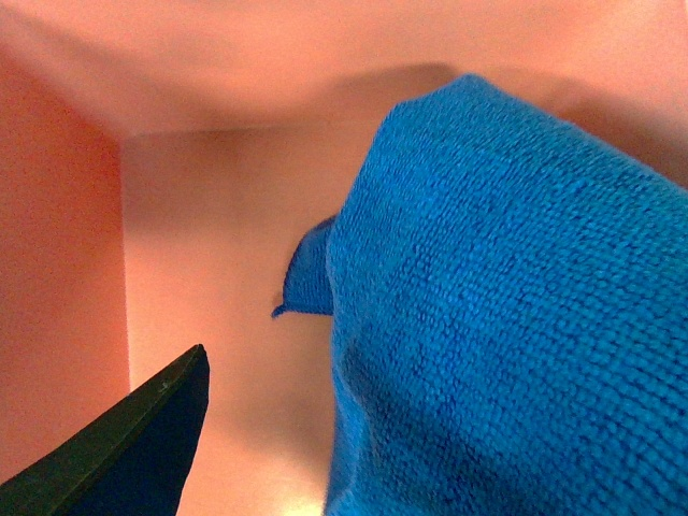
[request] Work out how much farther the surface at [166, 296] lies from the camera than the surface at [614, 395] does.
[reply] 151 millimetres.
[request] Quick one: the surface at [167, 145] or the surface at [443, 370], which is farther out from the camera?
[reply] The surface at [167, 145].
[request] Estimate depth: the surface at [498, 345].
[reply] 85 millimetres.
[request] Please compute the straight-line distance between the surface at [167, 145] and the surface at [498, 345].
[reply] 205 millimetres.
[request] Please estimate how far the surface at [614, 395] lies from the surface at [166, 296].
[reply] 204 millimetres.
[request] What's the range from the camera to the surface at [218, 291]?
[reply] 223 millimetres.
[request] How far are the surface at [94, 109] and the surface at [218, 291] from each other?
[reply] 102 millimetres.
